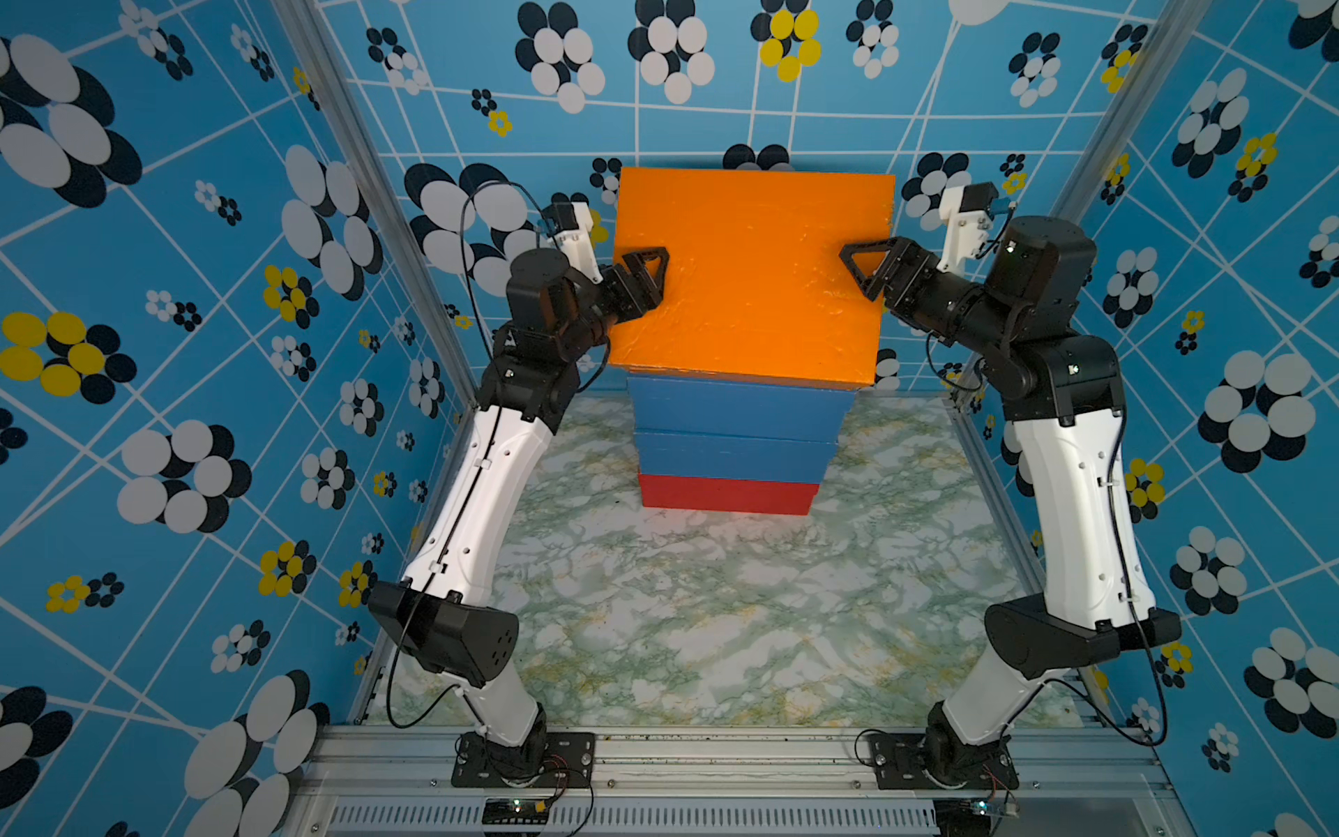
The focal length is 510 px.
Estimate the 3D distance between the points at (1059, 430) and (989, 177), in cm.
67.2
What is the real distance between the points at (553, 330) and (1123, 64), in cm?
92.3
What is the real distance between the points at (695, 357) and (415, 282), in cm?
67.8
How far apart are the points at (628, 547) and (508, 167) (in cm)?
70.6
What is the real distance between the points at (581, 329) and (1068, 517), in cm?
48.9
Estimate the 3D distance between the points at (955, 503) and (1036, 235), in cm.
72.5
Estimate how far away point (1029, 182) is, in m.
0.884
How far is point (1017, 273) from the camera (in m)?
0.438
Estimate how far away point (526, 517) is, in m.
1.016
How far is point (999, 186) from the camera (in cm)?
88.4
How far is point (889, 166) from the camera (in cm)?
86.9
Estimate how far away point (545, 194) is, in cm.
91.5
